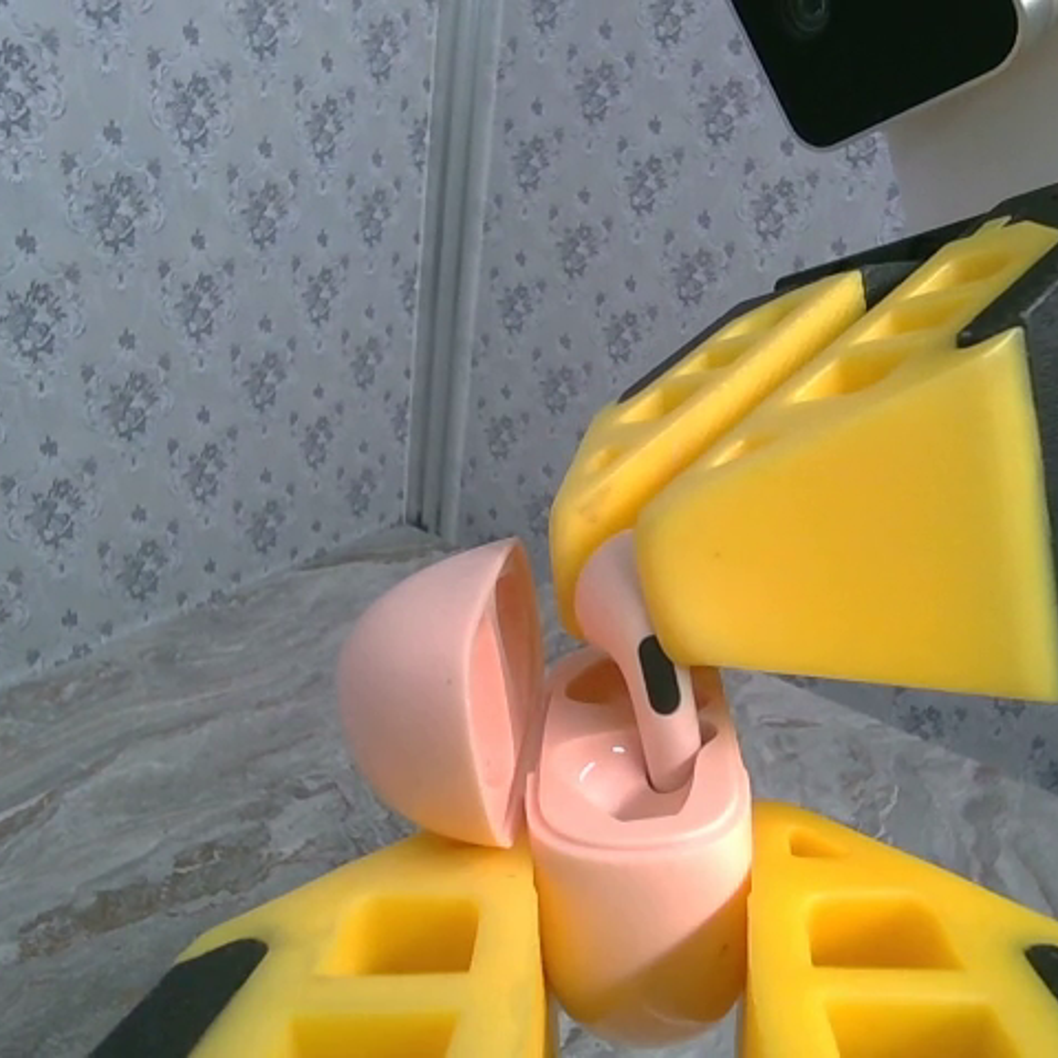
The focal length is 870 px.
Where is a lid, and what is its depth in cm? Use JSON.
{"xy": [439, 660], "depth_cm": 7.2}
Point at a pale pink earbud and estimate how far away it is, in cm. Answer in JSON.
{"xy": [611, 616], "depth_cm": 8.6}
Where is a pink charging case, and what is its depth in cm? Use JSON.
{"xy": [474, 743], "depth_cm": 6.8}
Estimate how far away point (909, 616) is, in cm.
8.0
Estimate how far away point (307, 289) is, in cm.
70.9
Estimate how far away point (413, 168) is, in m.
0.770
